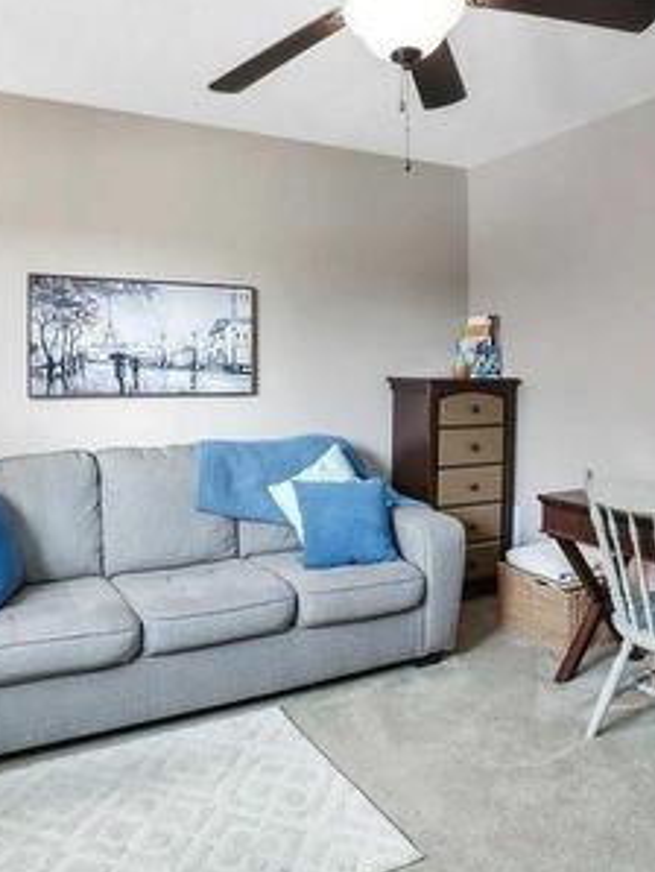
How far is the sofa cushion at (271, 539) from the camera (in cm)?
316.4
